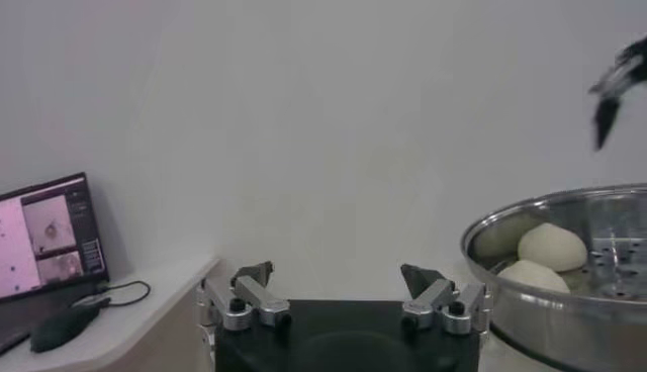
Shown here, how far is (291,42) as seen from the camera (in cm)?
68.4

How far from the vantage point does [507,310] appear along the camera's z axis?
31.6cm

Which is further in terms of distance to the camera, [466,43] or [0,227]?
[0,227]

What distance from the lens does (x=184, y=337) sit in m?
0.81

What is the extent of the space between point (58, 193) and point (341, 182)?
0.63 m

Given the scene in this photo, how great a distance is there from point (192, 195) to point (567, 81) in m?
0.80

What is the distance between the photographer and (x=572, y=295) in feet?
0.84

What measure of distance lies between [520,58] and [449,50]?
0.443 feet

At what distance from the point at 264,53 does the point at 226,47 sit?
0.08m

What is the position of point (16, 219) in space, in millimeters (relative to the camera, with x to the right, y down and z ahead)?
(-694, 64, 748)

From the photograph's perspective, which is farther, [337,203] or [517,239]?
[337,203]

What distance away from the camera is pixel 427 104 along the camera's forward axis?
0.68m

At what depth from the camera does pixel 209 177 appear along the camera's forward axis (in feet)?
2.44

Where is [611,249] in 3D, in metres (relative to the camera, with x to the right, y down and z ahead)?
(0.376, 0.075, 0.432)

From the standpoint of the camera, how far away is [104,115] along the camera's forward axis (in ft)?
2.44

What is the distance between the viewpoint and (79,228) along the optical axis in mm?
732

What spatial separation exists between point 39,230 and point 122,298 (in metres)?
0.32

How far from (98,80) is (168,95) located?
0.17m

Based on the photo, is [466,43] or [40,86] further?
[40,86]

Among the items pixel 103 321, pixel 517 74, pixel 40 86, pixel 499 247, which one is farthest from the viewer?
pixel 40 86

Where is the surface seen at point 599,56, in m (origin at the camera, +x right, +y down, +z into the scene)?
(0.518, -0.253, 0.619)

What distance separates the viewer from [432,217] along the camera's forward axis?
70.9cm

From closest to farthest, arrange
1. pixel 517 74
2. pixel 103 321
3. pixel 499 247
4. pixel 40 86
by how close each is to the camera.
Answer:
pixel 499 247, pixel 103 321, pixel 517 74, pixel 40 86
